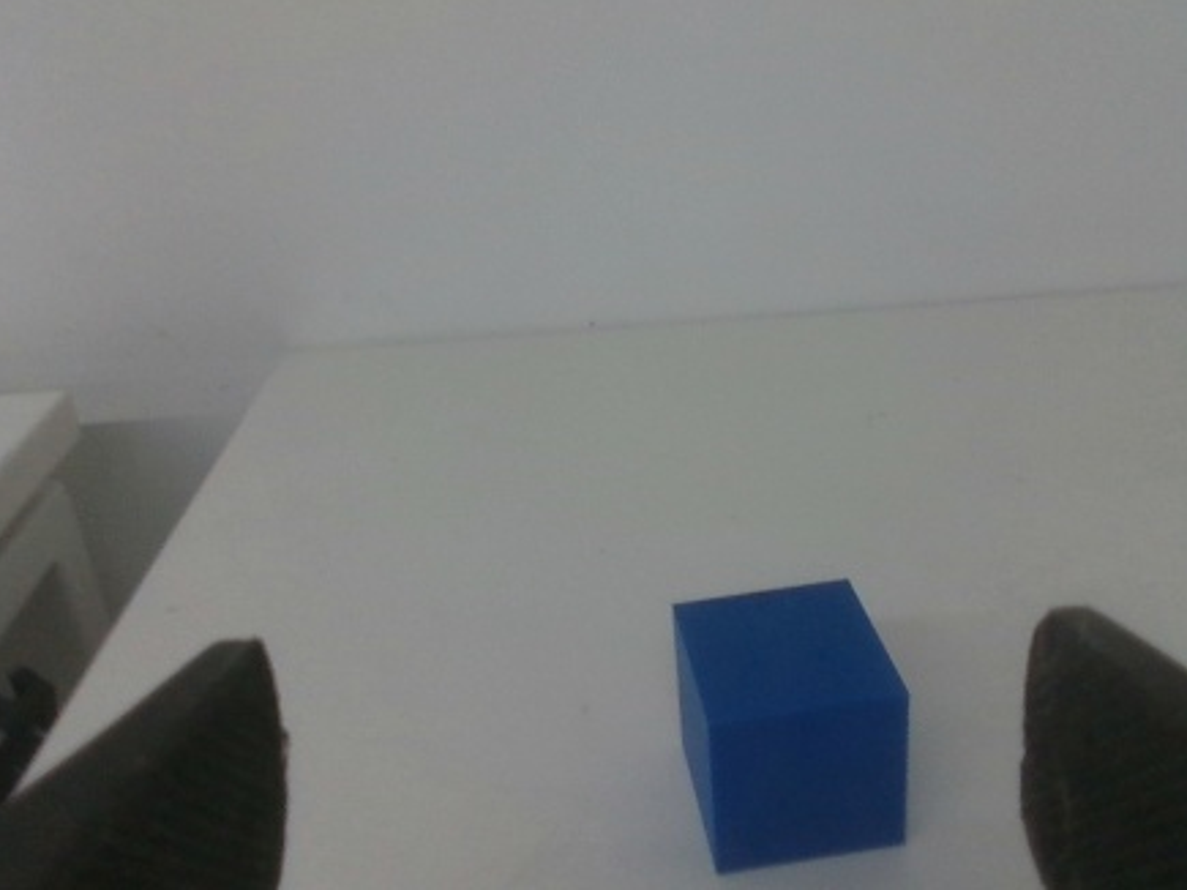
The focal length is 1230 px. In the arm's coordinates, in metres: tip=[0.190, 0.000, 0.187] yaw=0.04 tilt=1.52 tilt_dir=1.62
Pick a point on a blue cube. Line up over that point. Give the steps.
Blue cube: at (789, 683)
Where the gripper would land: below the image
Error right in the image ≈ 0.027 m
Error up in the image ≈ 0.146 m
Image right, in the arm's axes = (cos(yaw), sin(yaw)) = (cos(0.04), sin(0.04)) = (0.999, 0.040)
Image up, in the arm's axes = (-sin(yaw), cos(yaw)) = (-0.040, 0.999)
Move = error right × image right + error up × image up = 0.027 × (0.999, 0.040) + 0.146 × (-0.040, 0.999) = (0.021, 0.147) m
Goal = tip + move = (0.190, 0.000) + (0.021, 0.147) = (0.211, 0.147) m
Distance to move = √(0.021² + 0.147²) = 0.148 m
Lined up to begin with (within 0.02 m)? 0.148 ≥ 0.02, so no
